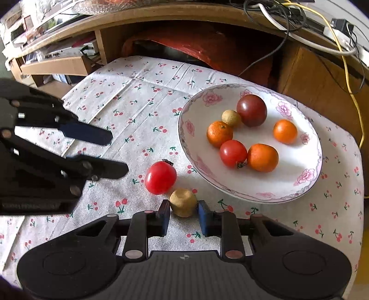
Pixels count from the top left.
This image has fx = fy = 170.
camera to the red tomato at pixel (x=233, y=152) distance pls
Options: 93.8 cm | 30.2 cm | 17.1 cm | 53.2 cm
17.1 cm
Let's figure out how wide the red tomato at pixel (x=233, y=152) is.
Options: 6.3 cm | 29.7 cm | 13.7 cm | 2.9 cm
2.9 cm
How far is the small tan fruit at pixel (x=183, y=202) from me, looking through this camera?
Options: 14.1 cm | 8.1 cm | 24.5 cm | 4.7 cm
14.1 cm
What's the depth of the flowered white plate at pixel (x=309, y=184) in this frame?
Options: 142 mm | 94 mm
142 mm
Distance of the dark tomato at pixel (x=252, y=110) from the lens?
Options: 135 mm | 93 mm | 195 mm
195 mm
